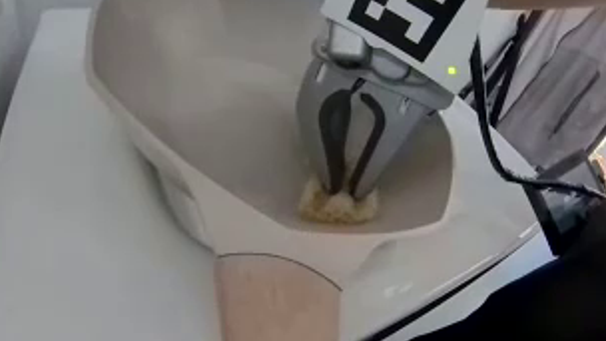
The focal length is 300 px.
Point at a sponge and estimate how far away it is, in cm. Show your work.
Location: (319, 206)
Endpoints: (302, 197), (376, 212)
Apparent size = sqrt((376 - 302)**2 + (212 - 197)**2) = 76 px
Real size ~ 6.4 cm
Depth = focal length * real size / apparent size = 300 * 6.4 / 76 = 25.3 cm
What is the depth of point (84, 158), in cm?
18.0
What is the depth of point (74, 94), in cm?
20.8
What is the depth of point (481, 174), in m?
0.384
